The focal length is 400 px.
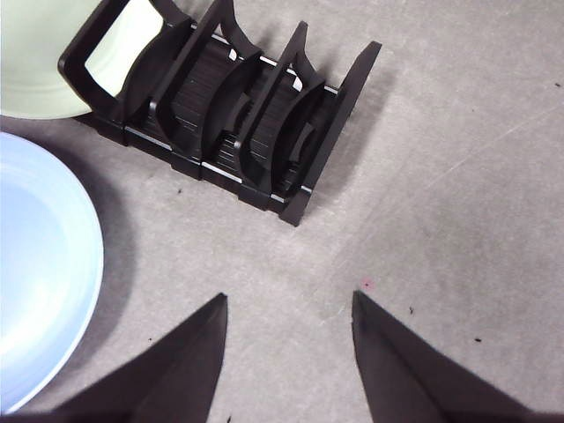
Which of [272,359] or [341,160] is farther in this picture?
[341,160]

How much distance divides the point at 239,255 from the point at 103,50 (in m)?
0.19

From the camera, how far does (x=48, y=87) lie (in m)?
0.28

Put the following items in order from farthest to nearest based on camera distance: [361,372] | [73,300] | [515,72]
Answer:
[515,72]
[73,300]
[361,372]

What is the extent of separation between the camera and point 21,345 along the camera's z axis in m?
0.26

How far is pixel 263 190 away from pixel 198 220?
0.06m

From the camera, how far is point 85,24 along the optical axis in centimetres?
24.4

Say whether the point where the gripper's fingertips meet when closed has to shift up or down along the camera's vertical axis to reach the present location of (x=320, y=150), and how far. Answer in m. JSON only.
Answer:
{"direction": "up", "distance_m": 0.066}

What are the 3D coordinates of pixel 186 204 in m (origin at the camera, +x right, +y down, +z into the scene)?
(-0.079, -0.004, 0.305)

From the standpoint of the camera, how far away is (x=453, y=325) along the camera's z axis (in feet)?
0.98

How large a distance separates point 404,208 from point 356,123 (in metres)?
0.08

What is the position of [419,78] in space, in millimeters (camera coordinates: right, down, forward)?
(117, -117, 356)

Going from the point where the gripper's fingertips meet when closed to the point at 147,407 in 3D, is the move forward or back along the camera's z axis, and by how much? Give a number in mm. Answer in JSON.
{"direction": "back", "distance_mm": 54}

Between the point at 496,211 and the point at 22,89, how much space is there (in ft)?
1.20

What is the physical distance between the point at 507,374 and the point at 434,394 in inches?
10.78

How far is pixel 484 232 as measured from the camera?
32.1cm

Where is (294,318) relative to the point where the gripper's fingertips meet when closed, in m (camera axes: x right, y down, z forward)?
(0.003, 0.049, 0.166)

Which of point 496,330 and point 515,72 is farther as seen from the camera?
point 515,72

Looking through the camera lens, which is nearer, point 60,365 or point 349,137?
point 60,365

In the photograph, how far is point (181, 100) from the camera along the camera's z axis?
31.3cm

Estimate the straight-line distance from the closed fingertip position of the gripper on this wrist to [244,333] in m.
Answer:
0.17

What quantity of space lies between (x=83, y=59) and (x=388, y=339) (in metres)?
0.25

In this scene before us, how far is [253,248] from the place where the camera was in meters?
0.30

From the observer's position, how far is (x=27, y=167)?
0.28 m

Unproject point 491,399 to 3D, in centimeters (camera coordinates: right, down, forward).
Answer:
(3.5, 3.3, 6.8)

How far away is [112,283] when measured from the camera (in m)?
0.28

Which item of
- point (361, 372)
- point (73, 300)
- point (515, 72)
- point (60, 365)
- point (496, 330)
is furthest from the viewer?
point (515, 72)
